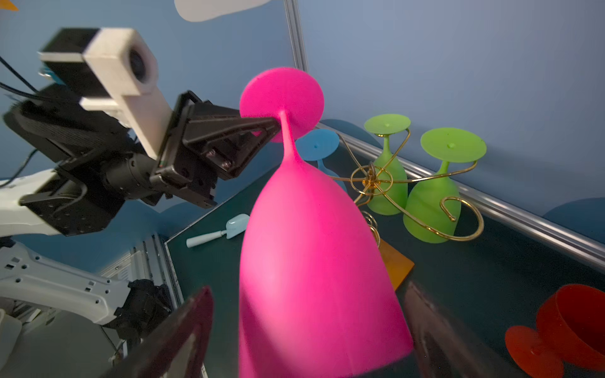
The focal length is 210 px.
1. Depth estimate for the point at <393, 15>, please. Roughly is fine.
50 centimetres
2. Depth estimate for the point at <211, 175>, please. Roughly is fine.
21 centimetres
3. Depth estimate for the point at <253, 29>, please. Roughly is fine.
68 centimetres
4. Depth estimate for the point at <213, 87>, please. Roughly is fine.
68 centimetres
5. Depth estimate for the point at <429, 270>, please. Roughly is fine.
50 centimetres
